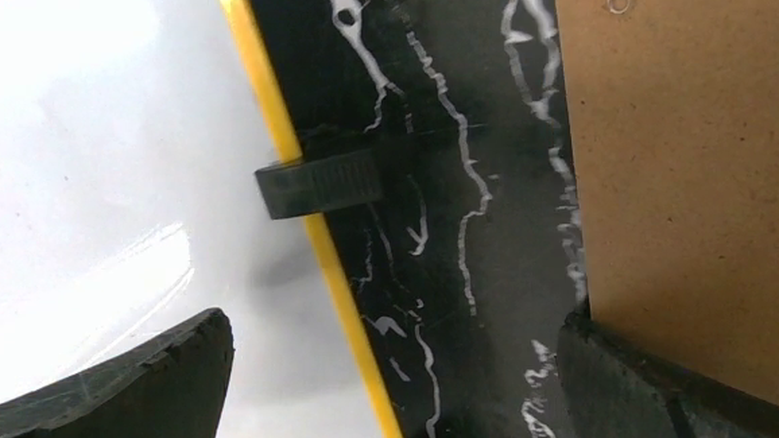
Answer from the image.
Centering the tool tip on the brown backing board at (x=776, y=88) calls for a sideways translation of 6.4 cm to the right.
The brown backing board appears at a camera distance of 9.4 cm.
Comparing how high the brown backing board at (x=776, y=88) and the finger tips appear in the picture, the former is higher.
